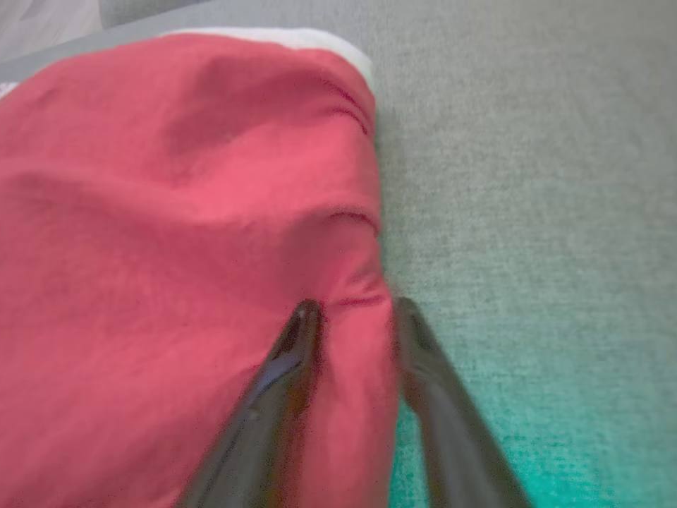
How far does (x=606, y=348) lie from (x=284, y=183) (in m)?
0.10

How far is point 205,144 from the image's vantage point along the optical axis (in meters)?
0.12

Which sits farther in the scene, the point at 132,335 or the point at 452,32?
the point at 452,32

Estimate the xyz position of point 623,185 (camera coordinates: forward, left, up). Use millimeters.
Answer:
(106, -90, 22)

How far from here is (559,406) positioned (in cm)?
8.1

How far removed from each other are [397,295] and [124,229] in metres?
0.08

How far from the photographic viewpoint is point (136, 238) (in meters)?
0.10

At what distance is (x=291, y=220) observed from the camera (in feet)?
0.32

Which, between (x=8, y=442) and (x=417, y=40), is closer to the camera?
(x=8, y=442)

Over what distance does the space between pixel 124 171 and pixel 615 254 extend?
5.90 inches

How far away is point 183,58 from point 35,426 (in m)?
0.11

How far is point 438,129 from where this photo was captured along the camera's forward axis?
0.13m

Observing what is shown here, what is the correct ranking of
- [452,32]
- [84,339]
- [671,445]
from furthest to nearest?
[452,32] > [84,339] > [671,445]

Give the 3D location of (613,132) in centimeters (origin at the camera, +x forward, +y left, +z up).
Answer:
(11.6, -9.4, 4.1)

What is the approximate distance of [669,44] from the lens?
13.4 centimetres

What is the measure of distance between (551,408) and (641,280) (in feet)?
0.15

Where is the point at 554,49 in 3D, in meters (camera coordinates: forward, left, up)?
(0.142, -0.088, 0.084)

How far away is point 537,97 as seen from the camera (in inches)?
5.11

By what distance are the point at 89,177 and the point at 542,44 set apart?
175 millimetres

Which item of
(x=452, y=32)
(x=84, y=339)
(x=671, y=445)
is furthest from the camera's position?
(x=452, y=32)

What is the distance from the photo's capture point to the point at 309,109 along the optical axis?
119 mm

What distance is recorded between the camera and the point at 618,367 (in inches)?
3.26

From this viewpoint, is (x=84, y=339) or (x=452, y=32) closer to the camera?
(x=84, y=339)
